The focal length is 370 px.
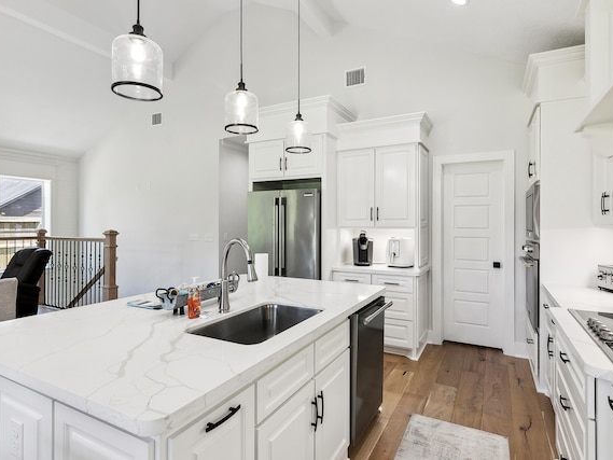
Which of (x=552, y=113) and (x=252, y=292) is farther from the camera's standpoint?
(x=552, y=113)

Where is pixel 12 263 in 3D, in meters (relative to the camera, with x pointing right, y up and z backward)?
(-3.27, -0.37, -4.02)

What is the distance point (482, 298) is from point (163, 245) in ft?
15.8

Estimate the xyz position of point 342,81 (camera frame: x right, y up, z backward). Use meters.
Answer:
(0.45, 1.88, -4.66)

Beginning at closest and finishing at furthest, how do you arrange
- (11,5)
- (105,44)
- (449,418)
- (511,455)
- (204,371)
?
(204,371)
(511,455)
(449,418)
(11,5)
(105,44)

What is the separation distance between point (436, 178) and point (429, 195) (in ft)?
0.69

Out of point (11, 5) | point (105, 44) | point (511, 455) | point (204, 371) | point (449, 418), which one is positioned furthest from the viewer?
point (105, 44)

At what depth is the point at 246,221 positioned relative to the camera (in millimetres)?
6029

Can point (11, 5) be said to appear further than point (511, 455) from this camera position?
Yes

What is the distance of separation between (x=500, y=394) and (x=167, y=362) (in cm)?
287

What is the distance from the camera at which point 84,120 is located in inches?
247

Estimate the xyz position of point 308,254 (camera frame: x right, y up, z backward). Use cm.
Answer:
(2, -27, -400)

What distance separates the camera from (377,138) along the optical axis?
13.2 feet

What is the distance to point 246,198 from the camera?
6.09 meters

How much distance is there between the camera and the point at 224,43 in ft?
18.1

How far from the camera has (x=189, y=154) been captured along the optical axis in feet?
19.1

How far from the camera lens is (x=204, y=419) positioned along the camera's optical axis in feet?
3.36

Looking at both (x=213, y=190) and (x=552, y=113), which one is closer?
(x=552, y=113)

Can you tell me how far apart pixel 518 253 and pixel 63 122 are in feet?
23.1

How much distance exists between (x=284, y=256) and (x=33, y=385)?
3115 millimetres

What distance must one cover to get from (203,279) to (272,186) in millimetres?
2036

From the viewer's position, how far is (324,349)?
5.81ft

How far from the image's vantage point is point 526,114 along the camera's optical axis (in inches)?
149
